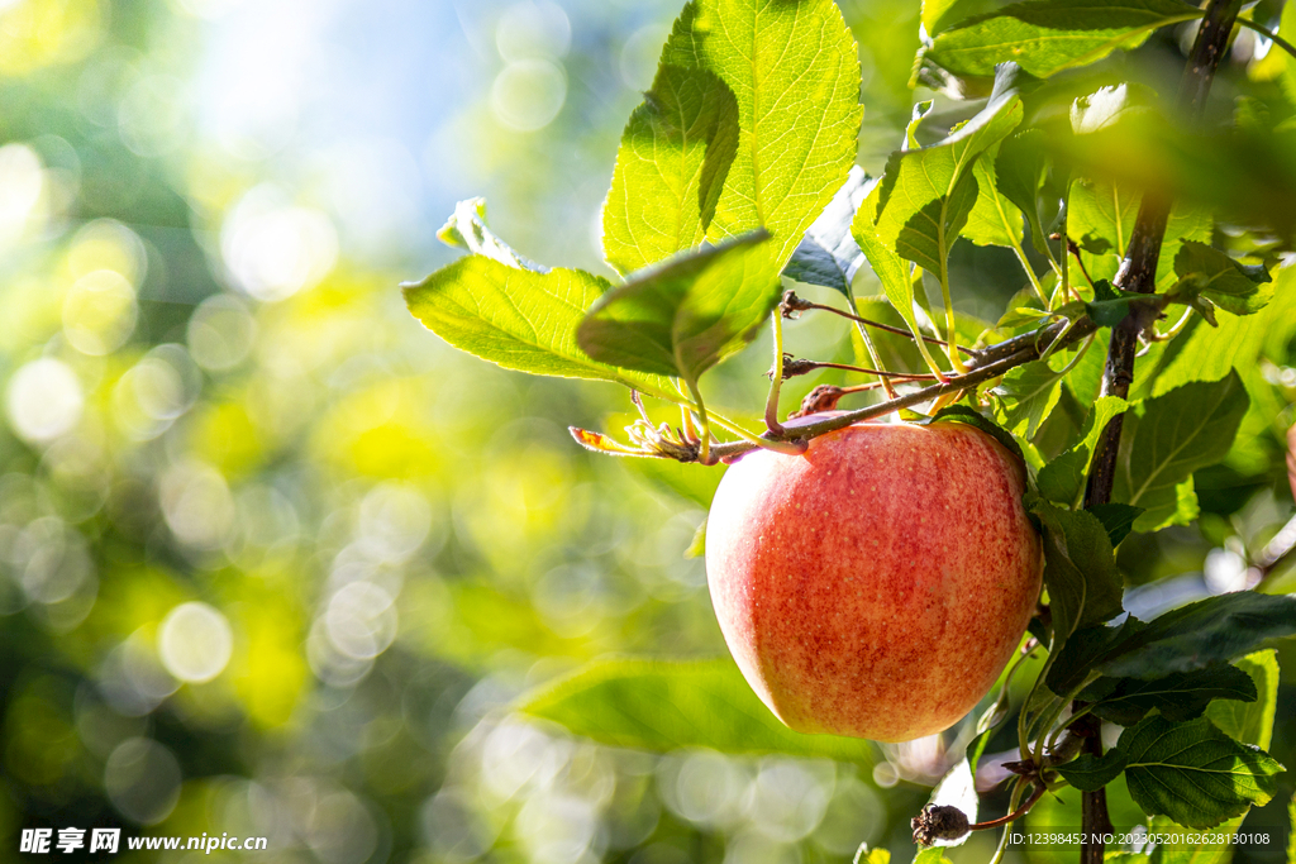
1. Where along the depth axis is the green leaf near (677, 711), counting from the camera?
Roughly 32.5cm.
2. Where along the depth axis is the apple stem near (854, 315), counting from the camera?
Roughly 27.6cm.
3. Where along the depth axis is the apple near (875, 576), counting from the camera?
Roughly 26.2cm.
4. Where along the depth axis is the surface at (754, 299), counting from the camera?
Roughly 21.0cm.
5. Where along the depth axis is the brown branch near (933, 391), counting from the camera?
Roughly 26.7cm.
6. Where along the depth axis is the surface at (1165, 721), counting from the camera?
Roughly 26.2cm.
